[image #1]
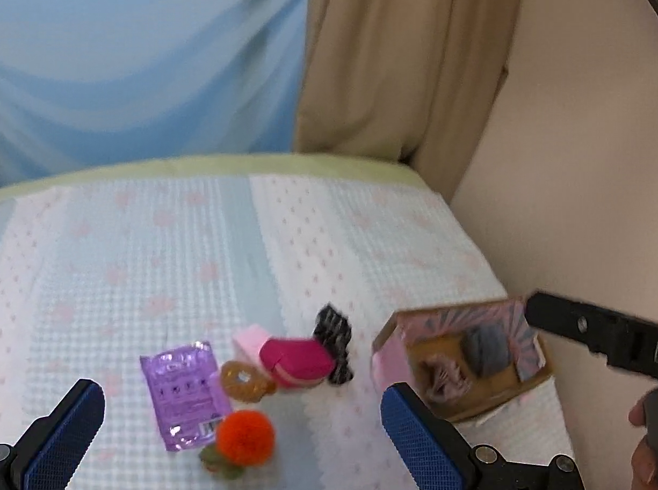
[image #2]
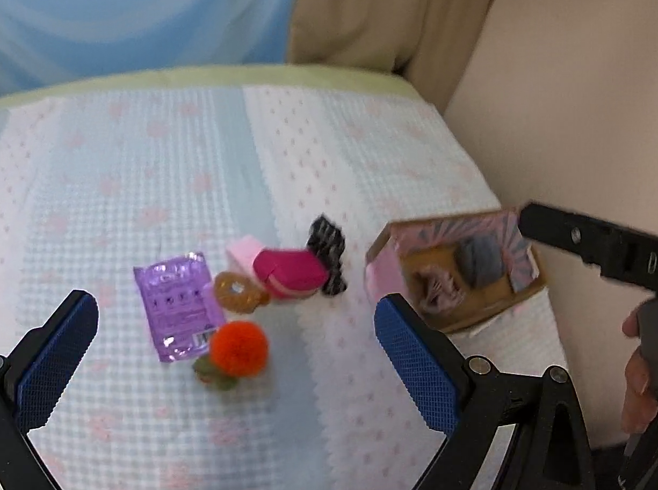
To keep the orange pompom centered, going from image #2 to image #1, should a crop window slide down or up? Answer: Down
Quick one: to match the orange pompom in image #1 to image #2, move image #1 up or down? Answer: Up
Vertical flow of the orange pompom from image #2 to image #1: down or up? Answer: Down
